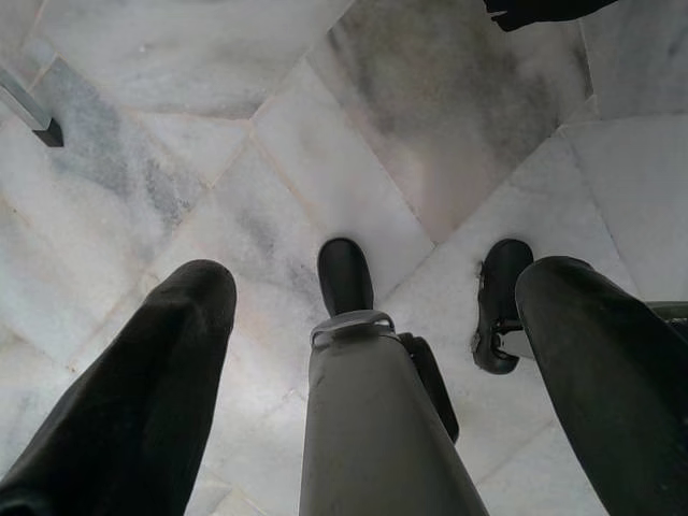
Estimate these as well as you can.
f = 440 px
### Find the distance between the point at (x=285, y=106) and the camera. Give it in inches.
It's about 22.6 in away.

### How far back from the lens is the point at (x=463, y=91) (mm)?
The camera is 571 mm from the point at (x=463, y=91).

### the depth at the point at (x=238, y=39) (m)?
Approximately 0.559 m.

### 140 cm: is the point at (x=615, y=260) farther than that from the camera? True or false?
False

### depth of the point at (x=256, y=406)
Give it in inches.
It's 25.5 in away.

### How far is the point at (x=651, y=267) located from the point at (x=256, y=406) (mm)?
Approximately 599 mm.

